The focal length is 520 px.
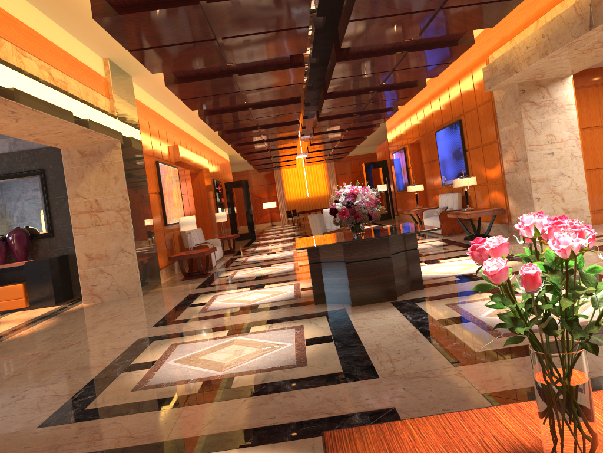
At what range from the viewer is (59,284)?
9.60 m

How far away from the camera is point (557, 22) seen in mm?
6748

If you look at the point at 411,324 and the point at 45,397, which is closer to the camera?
the point at 45,397

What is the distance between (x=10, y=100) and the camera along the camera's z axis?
219 inches

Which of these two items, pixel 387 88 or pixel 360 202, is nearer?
pixel 360 202

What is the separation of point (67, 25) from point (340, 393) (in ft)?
21.7

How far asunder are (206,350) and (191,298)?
332 cm

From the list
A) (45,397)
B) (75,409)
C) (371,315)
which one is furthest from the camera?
(371,315)

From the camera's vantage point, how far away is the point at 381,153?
25808 millimetres

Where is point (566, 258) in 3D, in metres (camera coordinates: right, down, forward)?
(0.55, 0.11, 1.08)

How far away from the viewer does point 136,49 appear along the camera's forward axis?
6198 mm

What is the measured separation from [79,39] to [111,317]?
13.9 ft

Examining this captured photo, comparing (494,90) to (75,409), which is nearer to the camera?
(75,409)

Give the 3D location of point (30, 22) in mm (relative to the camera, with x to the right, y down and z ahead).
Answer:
(-3376, -2280, 6496)

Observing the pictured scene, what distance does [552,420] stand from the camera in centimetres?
116

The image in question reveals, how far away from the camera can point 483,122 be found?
10.5 m

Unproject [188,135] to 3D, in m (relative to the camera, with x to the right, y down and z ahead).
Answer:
(-3.50, -2.16, 16.20)

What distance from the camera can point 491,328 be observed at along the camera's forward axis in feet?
13.9

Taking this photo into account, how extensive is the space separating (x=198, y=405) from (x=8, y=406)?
1.67 meters

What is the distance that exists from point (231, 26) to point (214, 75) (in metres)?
2.21

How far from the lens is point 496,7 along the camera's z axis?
648 cm

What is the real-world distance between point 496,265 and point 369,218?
5276 millimetres

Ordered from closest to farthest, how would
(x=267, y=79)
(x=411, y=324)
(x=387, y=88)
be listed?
(x=411, y=324) < (x=267, y=79) < (x=387, y=88)
